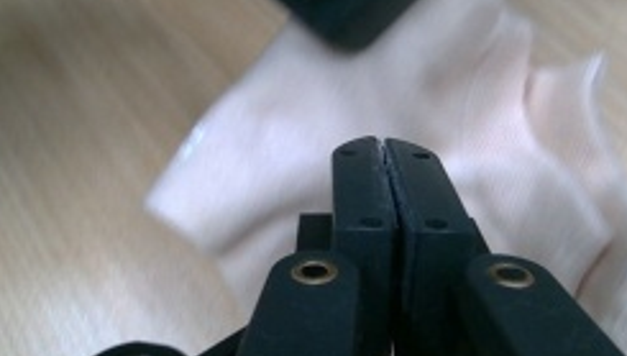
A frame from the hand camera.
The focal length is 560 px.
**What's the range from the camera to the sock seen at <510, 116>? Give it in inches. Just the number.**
4.2

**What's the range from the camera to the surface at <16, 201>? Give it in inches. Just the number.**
6.0

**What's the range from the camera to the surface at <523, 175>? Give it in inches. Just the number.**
4.0

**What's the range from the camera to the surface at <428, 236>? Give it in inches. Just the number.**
2.8

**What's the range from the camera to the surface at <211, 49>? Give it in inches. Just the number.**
6.8

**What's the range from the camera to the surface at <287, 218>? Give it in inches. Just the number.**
3.9

